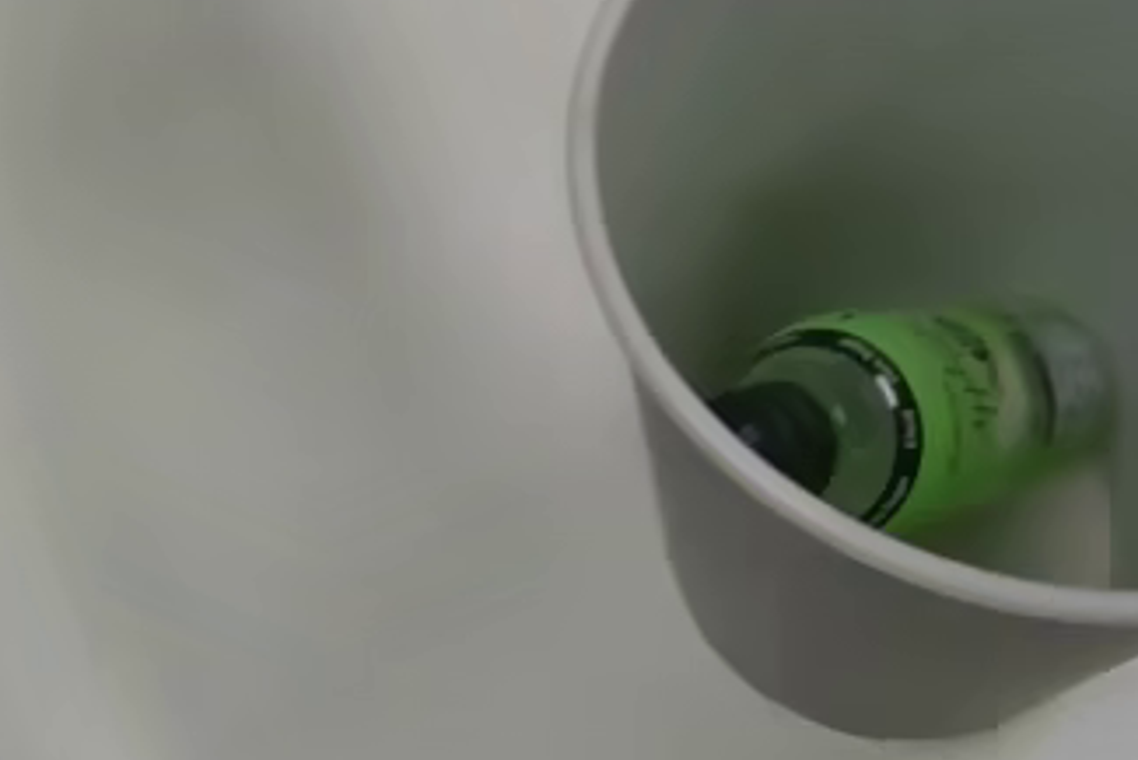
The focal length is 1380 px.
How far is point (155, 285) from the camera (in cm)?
56.6
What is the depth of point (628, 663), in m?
0.48
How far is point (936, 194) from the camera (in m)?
0.45
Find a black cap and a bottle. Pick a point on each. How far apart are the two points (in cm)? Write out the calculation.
Black cap: at (789, 429), depth ≈ 32.4 cm
Bottle: at (905, 422), depth ≈ 34.1 cm
Offset in the image plane ≈ 3.3 cm
Depth offset = 34.1 - 32.4 = 1.7 cm
Distance = √(offset in the image plane² + depth offset²) = √(3.3² + 1.7²) = 3.7 cm
